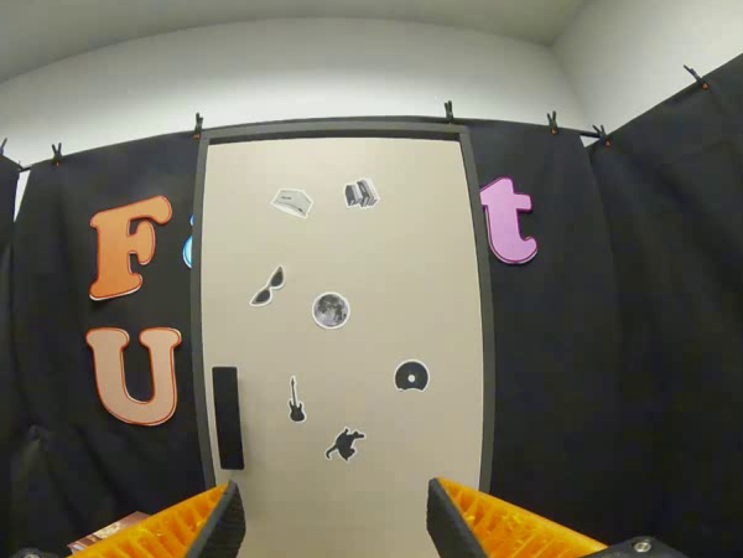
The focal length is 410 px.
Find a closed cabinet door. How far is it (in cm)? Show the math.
Pixel: (344, 377)
Endpoints: (204, 367), (491, 362)
Size in the image = sqrt((491 - 204)^2 + (367 - 362)^2) = 287 px
True size: about 35.5 cm
Distance from the camera = focal length * true size / size in the image = 410 * 35.5 / 287 = 50.7 cm
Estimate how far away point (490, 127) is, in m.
1.019
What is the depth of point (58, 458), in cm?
89.1
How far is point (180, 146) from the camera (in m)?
1.018
